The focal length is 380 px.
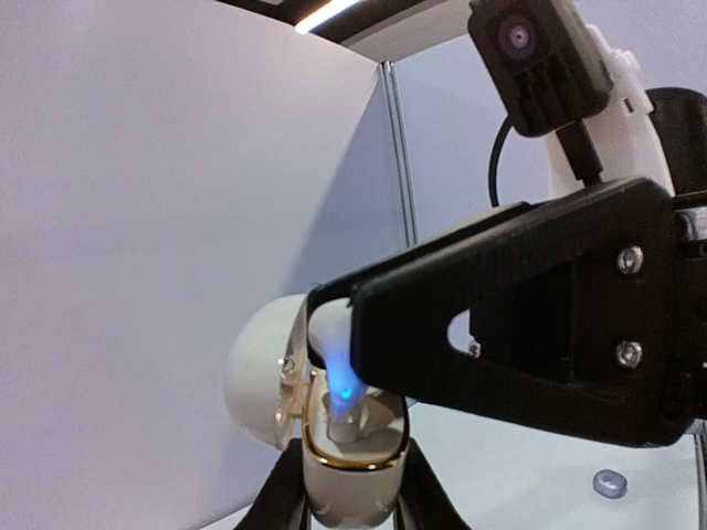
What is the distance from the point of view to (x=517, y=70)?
0.101 m

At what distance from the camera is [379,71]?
944mm

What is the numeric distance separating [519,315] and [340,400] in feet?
0.224

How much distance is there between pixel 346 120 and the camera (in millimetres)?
835

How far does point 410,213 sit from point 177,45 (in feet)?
2.234

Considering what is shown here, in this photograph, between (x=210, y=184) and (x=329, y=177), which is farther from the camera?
(x=329, y=177)

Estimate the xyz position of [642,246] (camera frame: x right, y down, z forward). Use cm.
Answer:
(6.4, -0.3, 6.5)

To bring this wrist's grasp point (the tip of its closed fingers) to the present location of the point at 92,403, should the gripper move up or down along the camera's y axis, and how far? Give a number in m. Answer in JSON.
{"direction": "down", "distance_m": 0.148}

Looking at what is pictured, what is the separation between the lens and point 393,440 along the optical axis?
66 millimetres

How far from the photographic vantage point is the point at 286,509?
0.202 ft

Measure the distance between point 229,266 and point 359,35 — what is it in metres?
2.687

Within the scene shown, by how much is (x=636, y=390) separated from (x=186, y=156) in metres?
0.614

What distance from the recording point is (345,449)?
6.4 cm

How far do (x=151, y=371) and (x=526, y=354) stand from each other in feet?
1.754

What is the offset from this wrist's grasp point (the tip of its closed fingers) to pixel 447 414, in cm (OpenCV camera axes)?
(23.8, 32.8, 75.7)

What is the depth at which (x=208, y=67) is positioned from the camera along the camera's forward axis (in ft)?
1.867

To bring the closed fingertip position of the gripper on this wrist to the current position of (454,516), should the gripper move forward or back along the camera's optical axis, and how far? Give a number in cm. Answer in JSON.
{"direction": "back", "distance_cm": 3.4}

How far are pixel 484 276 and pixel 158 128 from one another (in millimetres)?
588

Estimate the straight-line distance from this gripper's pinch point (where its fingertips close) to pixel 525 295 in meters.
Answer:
0.068

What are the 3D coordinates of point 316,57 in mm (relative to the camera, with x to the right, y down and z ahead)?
(-77, -456, 767)

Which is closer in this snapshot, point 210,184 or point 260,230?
point 210,184

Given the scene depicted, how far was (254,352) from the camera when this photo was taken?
7.5 cm

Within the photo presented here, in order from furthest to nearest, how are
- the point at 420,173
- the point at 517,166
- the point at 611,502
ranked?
the point at 420,173
the point at 517,166
the point at 611,502

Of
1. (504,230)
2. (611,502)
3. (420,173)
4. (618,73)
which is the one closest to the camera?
(504,230)

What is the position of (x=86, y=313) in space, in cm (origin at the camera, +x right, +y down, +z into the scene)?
(-36.0, 7.3, 42.4)

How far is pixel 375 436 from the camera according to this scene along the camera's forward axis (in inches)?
2.61
